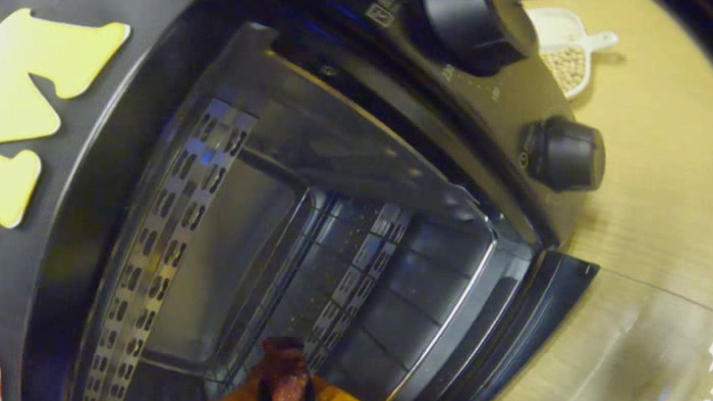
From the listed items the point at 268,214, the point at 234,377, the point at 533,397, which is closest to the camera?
the point at 533,397

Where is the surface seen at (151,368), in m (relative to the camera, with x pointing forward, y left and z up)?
(0.207, 0.174, -0.166)

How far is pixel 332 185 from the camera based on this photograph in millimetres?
253

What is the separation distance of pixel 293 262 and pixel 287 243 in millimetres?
22

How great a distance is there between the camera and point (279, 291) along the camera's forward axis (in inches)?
9.69

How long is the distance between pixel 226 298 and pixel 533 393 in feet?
0.837

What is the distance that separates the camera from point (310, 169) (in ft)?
0.794

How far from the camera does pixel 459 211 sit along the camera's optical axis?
160mm

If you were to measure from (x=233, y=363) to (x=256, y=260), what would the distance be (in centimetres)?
10.7

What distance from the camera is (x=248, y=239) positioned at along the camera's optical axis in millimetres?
266

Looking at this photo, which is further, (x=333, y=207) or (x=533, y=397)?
(x=333, y=207)

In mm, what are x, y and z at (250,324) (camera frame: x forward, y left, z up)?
(245, 87, -118)

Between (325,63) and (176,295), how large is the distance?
0.246 meters

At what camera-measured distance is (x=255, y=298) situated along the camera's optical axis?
257mm

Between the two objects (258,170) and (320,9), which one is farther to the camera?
(258,170)

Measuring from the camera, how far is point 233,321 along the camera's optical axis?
256 millimetres

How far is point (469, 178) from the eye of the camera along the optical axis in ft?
0.423

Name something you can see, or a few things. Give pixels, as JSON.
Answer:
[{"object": "black toaster oven", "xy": [338, 3]}, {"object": "perforated metal side wall", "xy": [155, 258]}, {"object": "wooden table", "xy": [664, 176]}]
